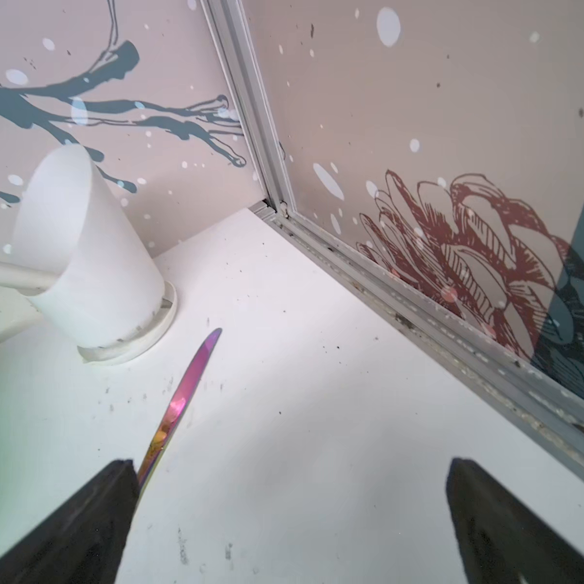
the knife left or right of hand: Left.
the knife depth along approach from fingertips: 16.7 centimetres.
